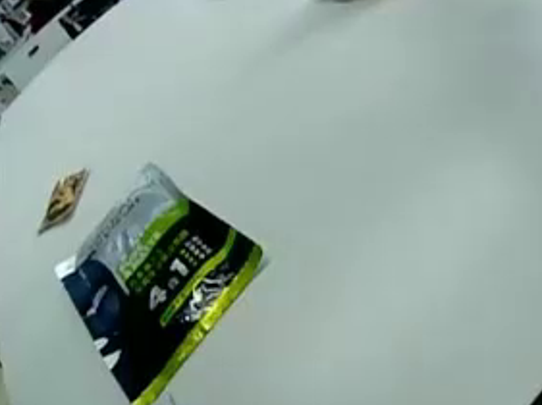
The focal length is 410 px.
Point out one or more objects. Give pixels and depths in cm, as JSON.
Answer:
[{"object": "small tan packet", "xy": [64, 199], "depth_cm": 38.1}, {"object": "green-and-black foil pouch", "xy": [157, 282], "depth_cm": 24.6}]

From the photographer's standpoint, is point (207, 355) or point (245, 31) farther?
point (245, 31)

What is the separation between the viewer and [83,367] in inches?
9.49

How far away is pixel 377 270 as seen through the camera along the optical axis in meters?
0.189

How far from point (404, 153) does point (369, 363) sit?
4.83 inches

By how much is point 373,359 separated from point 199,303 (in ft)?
0.341

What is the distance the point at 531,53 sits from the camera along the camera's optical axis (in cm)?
24.2

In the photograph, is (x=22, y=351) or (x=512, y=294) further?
(x=22, y=351)

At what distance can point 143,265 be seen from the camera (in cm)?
26.1

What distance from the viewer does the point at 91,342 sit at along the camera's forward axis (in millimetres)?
249

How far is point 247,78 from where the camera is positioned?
35.2 centimetres

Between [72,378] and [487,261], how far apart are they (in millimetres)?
268

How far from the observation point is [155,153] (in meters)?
0.343

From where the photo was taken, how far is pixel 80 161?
41.7 centimetres

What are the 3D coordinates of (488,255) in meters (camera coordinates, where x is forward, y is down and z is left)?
(0.168, 0.022, -0.100)

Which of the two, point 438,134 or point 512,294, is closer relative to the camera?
point 512,294

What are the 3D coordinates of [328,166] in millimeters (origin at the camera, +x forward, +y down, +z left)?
(244, -22, -34)

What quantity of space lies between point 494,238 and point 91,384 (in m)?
0.254
